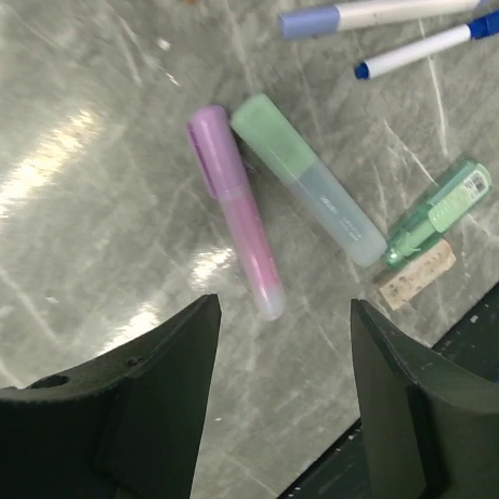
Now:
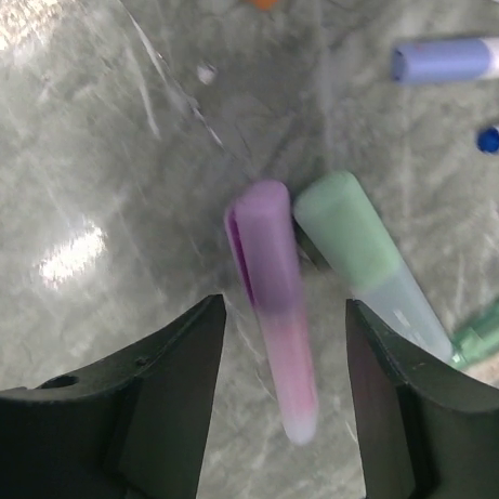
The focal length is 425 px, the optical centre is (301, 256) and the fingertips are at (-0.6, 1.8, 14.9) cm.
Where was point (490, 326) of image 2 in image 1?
[415, 222]
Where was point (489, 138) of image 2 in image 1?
[361, 69]
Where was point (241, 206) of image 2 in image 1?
[194, 118]
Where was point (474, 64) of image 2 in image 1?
[330, 18]
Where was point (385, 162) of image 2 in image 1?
[293, 93]
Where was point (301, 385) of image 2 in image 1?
[260, 261]
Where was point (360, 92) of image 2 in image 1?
[263, 47]
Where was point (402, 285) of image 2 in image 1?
[323, 178]
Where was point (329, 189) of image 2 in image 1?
[249, 104]
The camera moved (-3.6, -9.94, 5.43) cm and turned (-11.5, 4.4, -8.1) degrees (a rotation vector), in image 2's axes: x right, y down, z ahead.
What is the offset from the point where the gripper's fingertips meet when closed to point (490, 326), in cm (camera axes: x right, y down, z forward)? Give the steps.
Same point in image 1: (415, 222)
Lens distortion: small
Corrected for the turn = (415, 222) rotated by (11.5, -4.4, 8.1) degrees = (394, 150)
Disparity in y = 150 − 326 = -176 px
Pixels from centre = 150 − 256 = -106 px
Depth = (focal length × move down − pixels from centre × move ahead) / disparity = (425 × (-9.94) − (-106) × 5.43) / (-176) = (-4224.5 − (-575.58)) / (-176) = -3648.92 / (-176) = 20.7 cm
Right of the camera = (x − centre x) × depth / focal length = (490 − 301) × 20.7 / 425 = 9.2 cm
Down from the camera = (y − centre y) × depth / focal length = (326 − 256) × 20.7 / 425 = 3.4 cm
From the fingertips = (right, down, depth) − fingertips = (9.2, 3.4, 20.7) − (-0.6, 1.8, 14.9) = (9.8, 1.6, 5.8) cm
Between the fingers? no
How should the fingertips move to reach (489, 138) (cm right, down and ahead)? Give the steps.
Same point in image 1: (361, 69)
Lens distortion: small
Corrected for the turn = (361, 69) rotated by (11.5, -4.4, 8.1) degrees = (368, -32)
Disparity in y = -32 − 138 = -170 px
Pixels from centre = -32 − 256 = -288 px
Depth = (focal length × move down − pixels from centre × move ahead) / disparity = (425 × (-9.94) − (-288) × 5.43) / (-170) = (-4224.5 − (-1563.84)) / (-170) = -2660.66 / (-170) = 15.7 cm
Right of the camera = (x − centre x) × depth / focal length = (489 − 301) × 15.7 / 425 = 6.9 cm
Down from the camera = (y − centre y) × depth / focal length = (138 − 256) × 15.7 / 425 = -4.4 cm
From the fingertips = (right, down, depth) − fingertips = (6.9, -4.4, 15.7) − (-0.6, 1.8, 14.9) = (7.5, -6.2, 0.8) cm
Between the fingers? no
